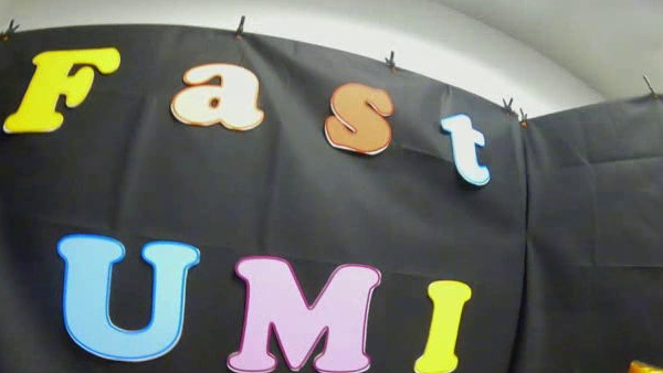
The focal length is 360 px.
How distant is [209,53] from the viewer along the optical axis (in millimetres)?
810

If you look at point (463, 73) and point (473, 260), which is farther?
point (463, 73)

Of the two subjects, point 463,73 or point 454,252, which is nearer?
point 454,252

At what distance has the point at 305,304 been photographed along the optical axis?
68.5 cm

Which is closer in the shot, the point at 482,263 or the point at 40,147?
the point at 40,147

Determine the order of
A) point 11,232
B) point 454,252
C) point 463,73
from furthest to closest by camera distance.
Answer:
point 463,73 → point 454,252 → point 11,232

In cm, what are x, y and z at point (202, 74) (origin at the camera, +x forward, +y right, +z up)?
(77.8, -28.8, 32.0)

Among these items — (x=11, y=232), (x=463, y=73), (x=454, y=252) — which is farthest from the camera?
(x=463, y=73)

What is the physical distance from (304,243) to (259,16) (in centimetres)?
75.2

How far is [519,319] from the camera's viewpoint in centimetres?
88.2

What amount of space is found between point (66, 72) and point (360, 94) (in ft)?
2.444

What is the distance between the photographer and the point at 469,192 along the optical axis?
3.047 ft

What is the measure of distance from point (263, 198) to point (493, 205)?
2.112 feet

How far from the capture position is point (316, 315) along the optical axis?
2.248 feet

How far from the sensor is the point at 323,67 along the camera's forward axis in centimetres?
89.2

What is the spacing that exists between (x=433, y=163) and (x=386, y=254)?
30.8 centimetres

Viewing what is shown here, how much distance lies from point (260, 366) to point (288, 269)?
23.9 cm

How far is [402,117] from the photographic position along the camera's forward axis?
0.913m

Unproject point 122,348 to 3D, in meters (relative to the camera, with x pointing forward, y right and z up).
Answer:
(0.531, -0.405, -0.348)

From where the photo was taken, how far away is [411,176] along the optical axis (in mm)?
871

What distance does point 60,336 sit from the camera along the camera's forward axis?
19.61 inches

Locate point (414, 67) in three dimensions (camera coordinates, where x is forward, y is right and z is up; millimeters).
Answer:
(1026, 267, 423)

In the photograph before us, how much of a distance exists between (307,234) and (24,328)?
26.23 inches
